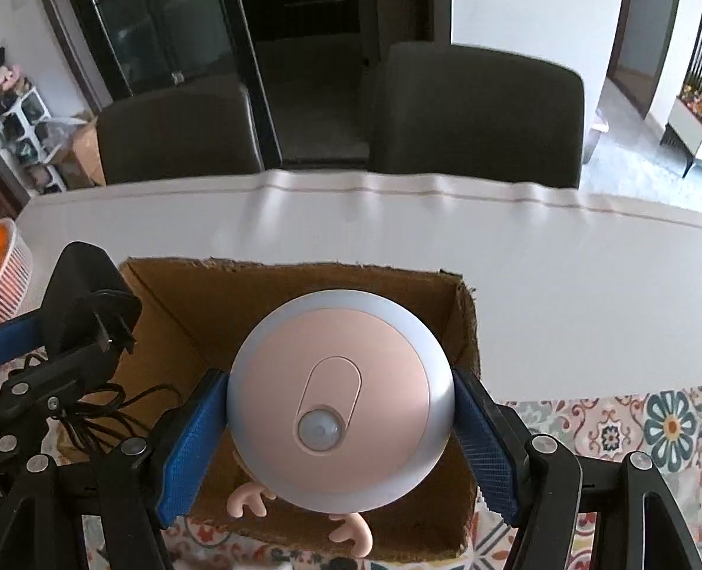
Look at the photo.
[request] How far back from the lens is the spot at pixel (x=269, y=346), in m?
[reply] Around 0.102 metres.
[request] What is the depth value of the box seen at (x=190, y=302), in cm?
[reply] I'd say 25.3 centimetres.
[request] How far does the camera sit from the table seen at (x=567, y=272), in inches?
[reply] Depth: 14.4 inches.
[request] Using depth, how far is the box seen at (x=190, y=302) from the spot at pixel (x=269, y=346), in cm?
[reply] 18.0 centimetres or so.
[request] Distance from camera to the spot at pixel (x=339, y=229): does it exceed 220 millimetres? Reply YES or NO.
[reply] YES
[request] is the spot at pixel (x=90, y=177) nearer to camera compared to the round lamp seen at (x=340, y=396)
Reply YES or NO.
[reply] NO
